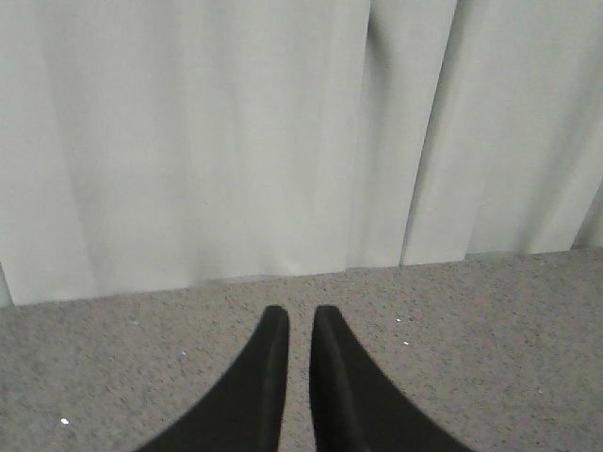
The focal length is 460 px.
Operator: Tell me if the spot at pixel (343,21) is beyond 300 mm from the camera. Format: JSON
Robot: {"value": true}
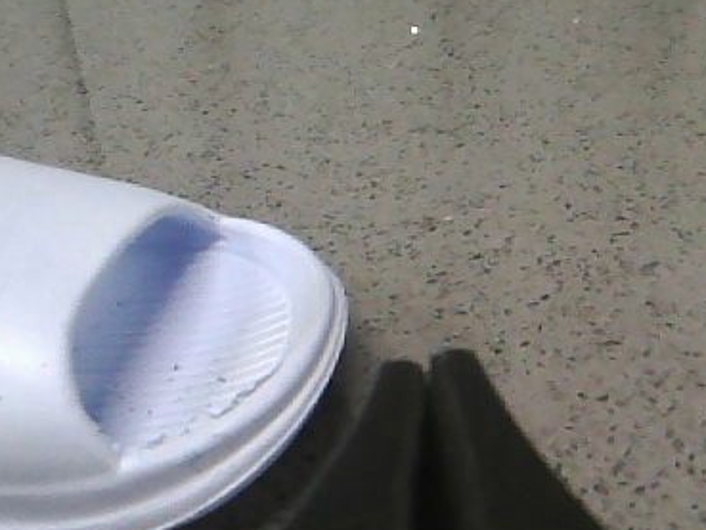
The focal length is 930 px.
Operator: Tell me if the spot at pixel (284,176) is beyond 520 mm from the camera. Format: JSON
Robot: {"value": false}
